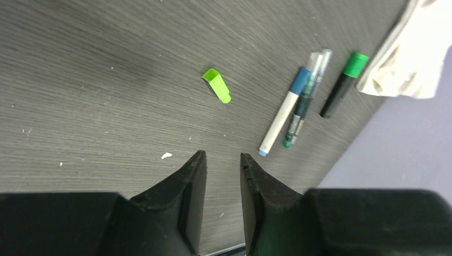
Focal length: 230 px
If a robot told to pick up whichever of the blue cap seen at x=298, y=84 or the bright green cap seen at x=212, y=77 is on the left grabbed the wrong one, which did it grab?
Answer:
The blue cap
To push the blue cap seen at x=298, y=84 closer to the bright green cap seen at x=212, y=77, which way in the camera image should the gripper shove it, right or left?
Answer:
Left
